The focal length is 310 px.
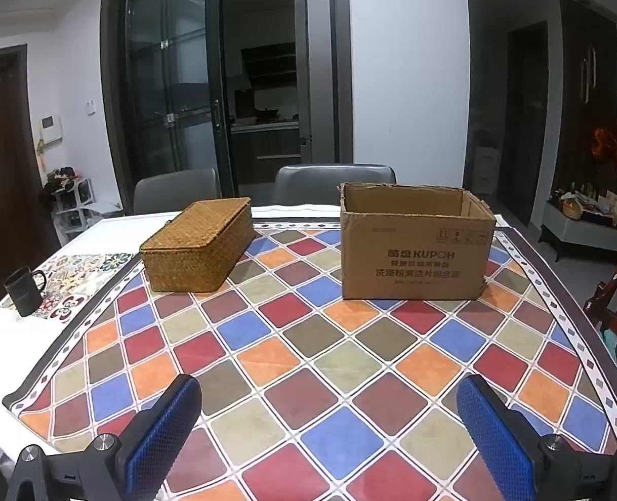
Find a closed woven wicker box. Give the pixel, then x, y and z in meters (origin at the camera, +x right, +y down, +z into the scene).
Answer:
[198,245], at (-0.185, -0.012, 0.504)

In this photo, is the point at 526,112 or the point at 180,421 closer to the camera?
the point at 180,421

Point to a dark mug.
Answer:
(25, 289)

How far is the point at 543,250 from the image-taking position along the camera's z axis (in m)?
2.061

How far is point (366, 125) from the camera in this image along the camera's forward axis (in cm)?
146.4

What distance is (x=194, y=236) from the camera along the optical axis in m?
0.543

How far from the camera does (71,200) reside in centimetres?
170.2

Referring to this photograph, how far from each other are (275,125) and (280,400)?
3.476 m

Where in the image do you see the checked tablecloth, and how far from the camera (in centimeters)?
[332, 348], 40.2 centimeters

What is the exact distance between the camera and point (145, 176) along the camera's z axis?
191.8 cm

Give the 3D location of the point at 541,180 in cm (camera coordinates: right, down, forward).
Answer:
(206.1, -70.7, 217.9)

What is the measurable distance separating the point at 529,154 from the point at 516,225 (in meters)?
0.762

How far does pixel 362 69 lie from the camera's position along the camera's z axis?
133.0 centimetres

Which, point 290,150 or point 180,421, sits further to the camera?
point 290,150

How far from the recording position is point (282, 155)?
3538 mm

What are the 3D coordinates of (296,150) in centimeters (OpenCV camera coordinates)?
(-14.4, -116.6, 348.4)

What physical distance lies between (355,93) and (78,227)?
2.018m

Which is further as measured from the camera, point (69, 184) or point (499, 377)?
point (69, 184)

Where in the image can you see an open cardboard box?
[415, 255]

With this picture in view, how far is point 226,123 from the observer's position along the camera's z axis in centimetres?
168.0

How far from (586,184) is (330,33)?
7.686ft
